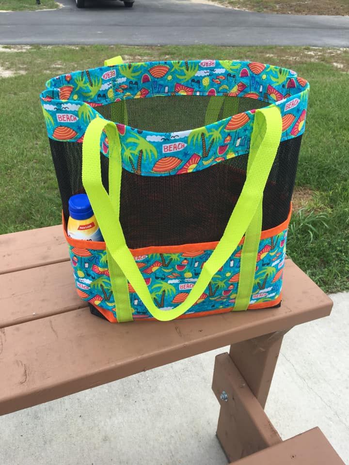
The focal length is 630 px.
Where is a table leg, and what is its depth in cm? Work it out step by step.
Pixel: (246, 395)
Edge pixels: (237, 459), (253, 338)
Apparent span = sqrt((253 - 237)**2 + (459 - 338)**2) = 122 px
Real span ~ 26.1 cm
Depth = focal length * real span / apparent span = 630 * 26.1 / 122 = 134.8 cm
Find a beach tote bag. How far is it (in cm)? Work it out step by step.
Pixel: (178, 183)
Edge pixels: (172, 61), (184, 317)
Apparent span = sqrt((184 - 172)**2 + (317 - 61)**2) = 256 px
Real span ~ 41.9 cm
Depth = focal length * real span / apparent span = 630 * 41.9 / 256 = 103.1 cm
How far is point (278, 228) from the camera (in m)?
1.059
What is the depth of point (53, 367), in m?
1.028
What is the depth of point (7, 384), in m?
0.998
